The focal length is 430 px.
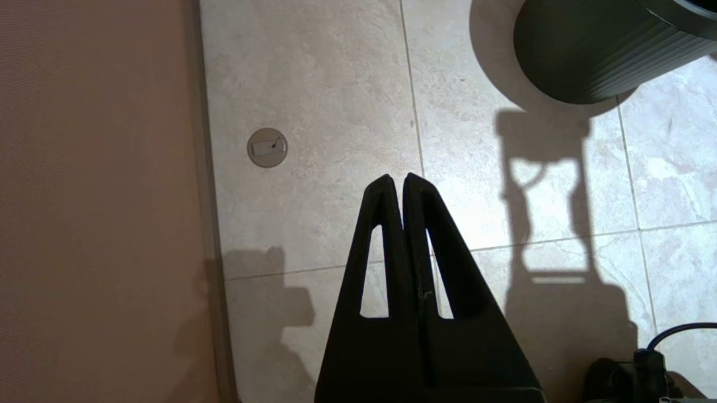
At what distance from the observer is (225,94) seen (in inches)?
24.84

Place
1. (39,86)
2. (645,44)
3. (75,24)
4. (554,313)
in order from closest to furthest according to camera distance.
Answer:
(39,86)
(75,24)
(645,44)
(554,313)

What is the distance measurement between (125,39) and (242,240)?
297 mm

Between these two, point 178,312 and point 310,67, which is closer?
point 178,312

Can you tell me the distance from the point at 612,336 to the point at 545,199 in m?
0.219

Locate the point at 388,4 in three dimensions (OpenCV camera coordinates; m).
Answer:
(0.041, -0.299, 0.652)

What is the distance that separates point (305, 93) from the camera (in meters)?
0.635

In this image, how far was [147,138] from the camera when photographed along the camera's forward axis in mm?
431

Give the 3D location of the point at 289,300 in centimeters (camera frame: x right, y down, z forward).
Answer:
(-10.3, 14.1, 60.5)

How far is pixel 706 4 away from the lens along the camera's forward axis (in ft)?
1.760

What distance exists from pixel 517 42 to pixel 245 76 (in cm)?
40.5

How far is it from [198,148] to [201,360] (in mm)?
266

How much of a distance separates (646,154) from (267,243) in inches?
22.68

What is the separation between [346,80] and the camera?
63.8 centimetres

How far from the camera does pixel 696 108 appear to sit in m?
0.644

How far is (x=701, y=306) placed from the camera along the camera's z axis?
614mm

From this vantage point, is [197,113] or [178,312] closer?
[178,312]

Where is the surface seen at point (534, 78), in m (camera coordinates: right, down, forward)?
(0.254, -0.179, 0.626)

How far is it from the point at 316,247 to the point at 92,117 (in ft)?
1.108

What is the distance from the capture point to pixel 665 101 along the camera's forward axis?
0.644m

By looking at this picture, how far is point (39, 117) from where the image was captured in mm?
285

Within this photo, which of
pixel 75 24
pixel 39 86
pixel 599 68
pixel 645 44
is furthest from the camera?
pixel 599 68

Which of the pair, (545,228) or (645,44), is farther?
(545,228)
